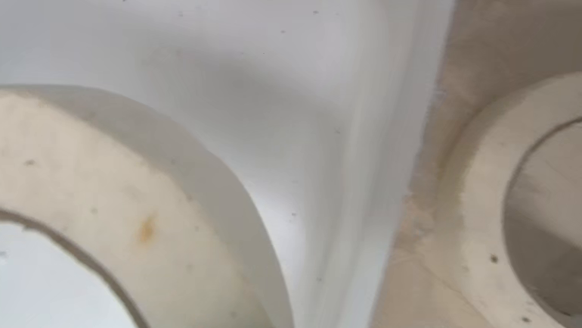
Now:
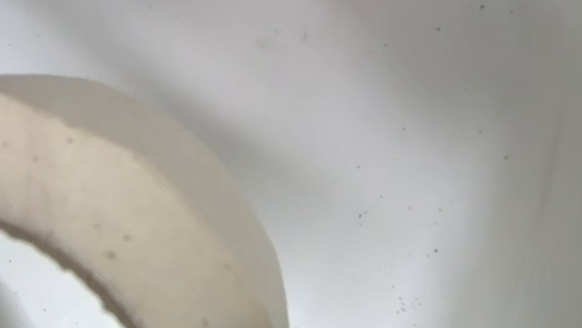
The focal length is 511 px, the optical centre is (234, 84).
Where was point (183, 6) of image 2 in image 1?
[81, 39]
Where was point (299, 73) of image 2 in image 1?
[177, 83]
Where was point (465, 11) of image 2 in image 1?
[303, 17]
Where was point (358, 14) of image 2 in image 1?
[219, 30]
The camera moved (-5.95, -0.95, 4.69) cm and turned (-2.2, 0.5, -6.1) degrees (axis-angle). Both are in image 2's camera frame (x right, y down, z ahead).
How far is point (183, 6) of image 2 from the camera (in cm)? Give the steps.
Match in image 1: (81, 39)
Lens distortion: small
Corrected for the turn = (81, 39) rotated by (2.2, -0.5, 6.1) degrees = (82, 3)
Parallax in x = 82 - 183 = -101 px
Pixels from centre = 82 - 234 = -152 px
Depth = (focal length × move right - pixels from centre × move ahead) / parallax = (511 × (-5.95) - (-152) × 4.69) / (-101) = (-3040.45 - (-712.88)) / (-101) = -2327.57 / (-101) = 23.0 cm
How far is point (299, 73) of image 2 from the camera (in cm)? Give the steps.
Match in image 1: (177, 83)
Lens distortion: small
Corrected for the turn = (177, 83) rotated by (2.2, -0.5, 6.1) degrees = (174, 57)
Parallax in x = 174 - 299 = -125 px
Pixels from centre = 174 - 234 = -60 px
Depth = (focal length × move right - pixels from centre × move ahead) / parallax = (511 × (-5.95) - (-60) × 4.69) / (-125) = (-3040.45 - (-281.4)) / (-125) = -2759.05 / (-125) = 22.1 cm
